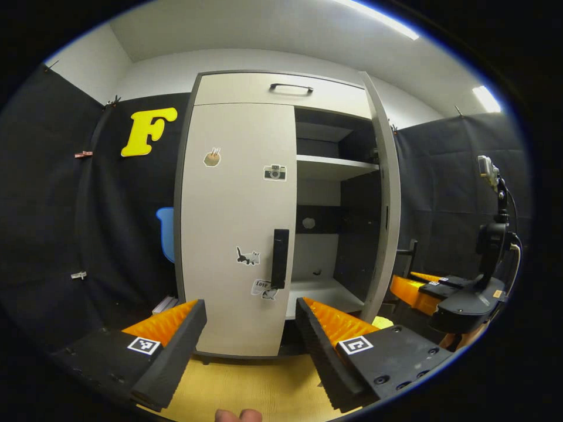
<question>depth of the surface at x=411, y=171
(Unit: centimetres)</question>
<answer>94.8</answer>
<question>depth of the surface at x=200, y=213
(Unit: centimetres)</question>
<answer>38.6</answer>
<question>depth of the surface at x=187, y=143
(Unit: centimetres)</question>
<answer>37.7</answer>
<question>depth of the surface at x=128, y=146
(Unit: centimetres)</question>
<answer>64.8</answer>
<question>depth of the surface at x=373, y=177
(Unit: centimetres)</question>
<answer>51.3</answer>
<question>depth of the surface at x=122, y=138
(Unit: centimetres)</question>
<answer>62.4</answer>
